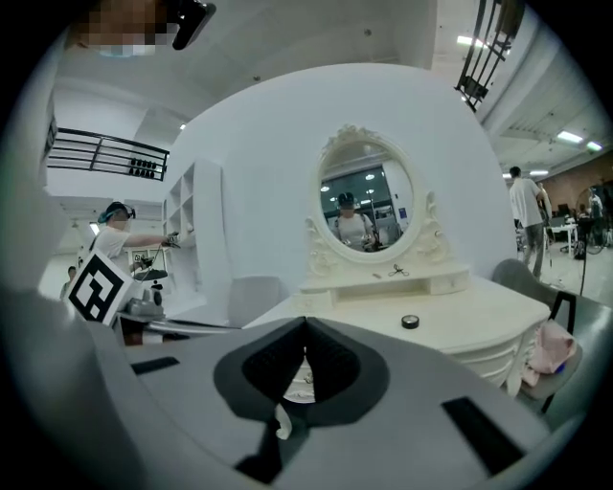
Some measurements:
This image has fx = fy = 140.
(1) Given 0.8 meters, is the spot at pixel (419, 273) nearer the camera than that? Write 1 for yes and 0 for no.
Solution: 1
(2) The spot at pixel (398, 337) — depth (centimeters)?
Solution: 29.2 centimeters
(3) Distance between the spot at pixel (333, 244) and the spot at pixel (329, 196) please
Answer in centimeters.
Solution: 25.4 centimeters
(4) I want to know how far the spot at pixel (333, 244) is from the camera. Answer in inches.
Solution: 26.8 inches
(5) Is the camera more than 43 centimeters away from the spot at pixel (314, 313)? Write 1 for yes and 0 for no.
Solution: 1
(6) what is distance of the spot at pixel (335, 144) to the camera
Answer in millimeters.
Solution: 652 millimeters
